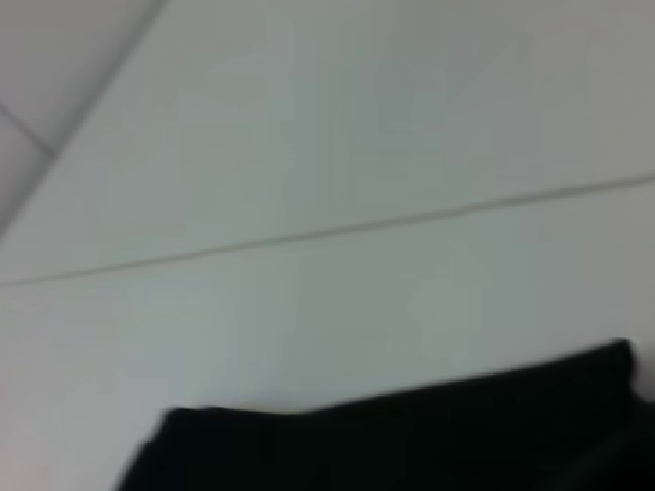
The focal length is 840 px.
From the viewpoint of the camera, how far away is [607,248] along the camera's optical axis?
0.349 meters

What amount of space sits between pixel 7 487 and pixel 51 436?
0.038 meters

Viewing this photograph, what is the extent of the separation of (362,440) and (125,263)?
0.307m

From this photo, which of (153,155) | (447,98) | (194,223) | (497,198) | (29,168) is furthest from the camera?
(29,168)

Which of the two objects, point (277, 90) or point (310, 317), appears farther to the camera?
point (277, 90)

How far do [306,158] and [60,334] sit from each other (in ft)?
0.703

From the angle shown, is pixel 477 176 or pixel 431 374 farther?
pixel 477 176

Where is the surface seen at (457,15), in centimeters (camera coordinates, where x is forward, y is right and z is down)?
(55.1, 8.3, -14.8)

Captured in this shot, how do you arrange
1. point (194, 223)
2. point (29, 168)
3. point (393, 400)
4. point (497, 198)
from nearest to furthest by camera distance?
point (393, 400) < point (497, 198) < point (194, 223) < point (29, 168)

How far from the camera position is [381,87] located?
1.798 feet

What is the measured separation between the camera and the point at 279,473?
0.357m

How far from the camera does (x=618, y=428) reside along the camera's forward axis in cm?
28.2

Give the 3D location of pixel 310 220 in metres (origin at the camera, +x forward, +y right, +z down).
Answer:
(0.492, -0.010, -0.015)

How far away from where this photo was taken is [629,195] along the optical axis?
1.186ft

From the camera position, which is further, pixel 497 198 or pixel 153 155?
pixel 153 155

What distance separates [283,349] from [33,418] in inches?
7.85

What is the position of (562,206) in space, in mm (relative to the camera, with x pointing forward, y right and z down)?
(380, 104, -17)

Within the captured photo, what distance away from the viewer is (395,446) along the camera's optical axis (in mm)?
330

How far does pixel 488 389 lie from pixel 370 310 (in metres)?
0.096

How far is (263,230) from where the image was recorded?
516 millimetres

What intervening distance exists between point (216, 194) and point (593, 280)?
308 mm

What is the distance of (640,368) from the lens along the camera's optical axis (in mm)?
302

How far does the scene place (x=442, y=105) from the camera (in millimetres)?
491
